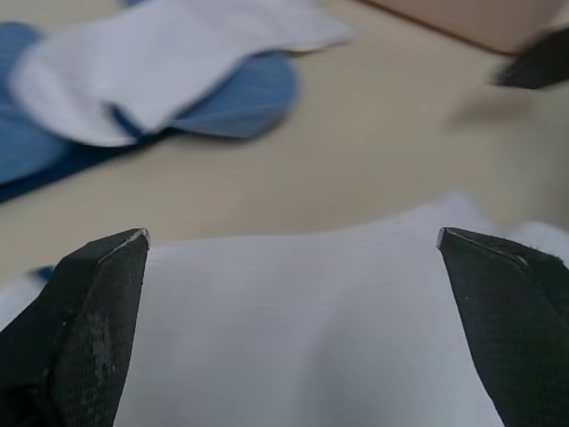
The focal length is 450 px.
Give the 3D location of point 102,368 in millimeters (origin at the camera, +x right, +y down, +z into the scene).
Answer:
(-29, 25, 71)

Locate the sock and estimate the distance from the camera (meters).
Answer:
[289,372], 0.139 meters

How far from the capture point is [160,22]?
233mm

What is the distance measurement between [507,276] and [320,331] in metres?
0.082

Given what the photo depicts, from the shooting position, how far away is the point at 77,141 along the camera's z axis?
0.586 ft

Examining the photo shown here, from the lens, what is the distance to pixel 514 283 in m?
0.076

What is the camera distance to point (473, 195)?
0.689 ft

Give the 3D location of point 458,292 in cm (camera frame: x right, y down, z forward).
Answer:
(3.6, 1.6, 9.7)

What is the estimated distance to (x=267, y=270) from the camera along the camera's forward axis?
0.529ft

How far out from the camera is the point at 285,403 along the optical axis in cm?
13.3

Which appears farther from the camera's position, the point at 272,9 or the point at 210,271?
the point at 272,9

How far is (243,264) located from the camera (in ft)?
0.527

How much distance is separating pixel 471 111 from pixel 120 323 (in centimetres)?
23.4

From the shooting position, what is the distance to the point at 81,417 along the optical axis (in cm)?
6.3

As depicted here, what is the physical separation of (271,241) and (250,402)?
0.059 metres

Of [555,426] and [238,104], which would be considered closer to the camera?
[555,426]

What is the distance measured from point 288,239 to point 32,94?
0.372 ft

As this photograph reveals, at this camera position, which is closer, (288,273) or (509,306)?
(509,306)
